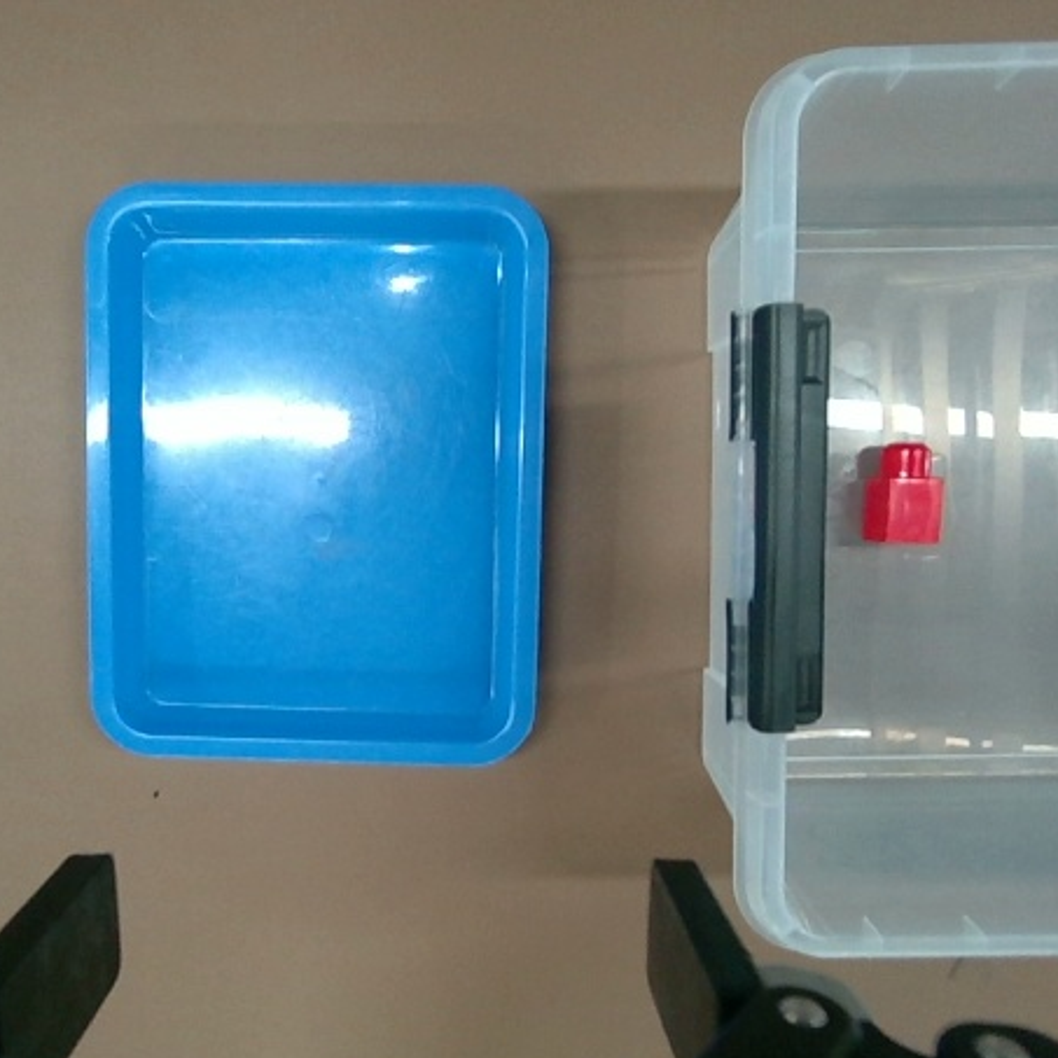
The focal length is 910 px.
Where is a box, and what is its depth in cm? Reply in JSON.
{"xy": [942, 741], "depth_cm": 55.3}
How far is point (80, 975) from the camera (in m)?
0.14
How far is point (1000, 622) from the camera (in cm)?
54.6
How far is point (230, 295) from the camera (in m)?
0.54
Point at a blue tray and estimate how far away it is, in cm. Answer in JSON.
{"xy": [321, 356], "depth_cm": 54.2}
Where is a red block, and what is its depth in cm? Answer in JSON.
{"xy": [907, 496], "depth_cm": 50.2}
